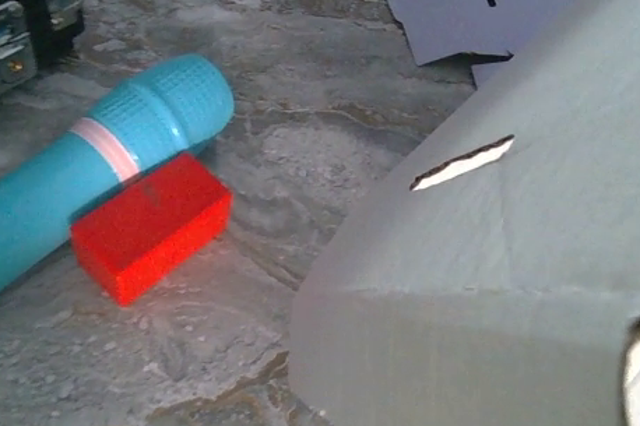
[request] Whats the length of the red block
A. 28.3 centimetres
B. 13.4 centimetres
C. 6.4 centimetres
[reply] C. 6.4 centimetres
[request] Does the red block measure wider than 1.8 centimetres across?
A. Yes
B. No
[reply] A. Yes
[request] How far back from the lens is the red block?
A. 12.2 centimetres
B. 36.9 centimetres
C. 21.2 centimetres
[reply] C. 21.2 centimetres
